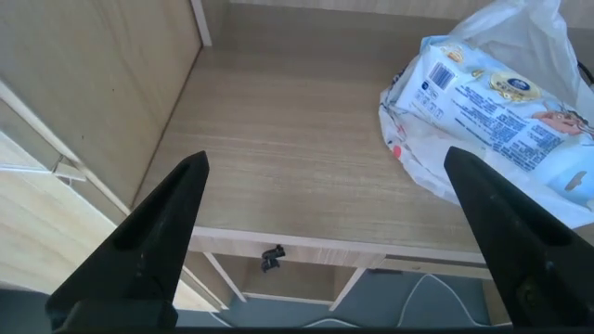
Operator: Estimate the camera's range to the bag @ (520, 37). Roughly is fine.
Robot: 42 cm
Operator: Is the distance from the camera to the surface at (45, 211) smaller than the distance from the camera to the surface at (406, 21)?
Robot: Yes
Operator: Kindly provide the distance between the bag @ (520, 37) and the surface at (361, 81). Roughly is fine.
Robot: 22 cm
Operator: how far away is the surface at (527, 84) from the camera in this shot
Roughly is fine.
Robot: 35 cm
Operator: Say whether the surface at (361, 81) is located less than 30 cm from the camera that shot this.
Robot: No
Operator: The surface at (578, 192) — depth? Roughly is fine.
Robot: 34 cm
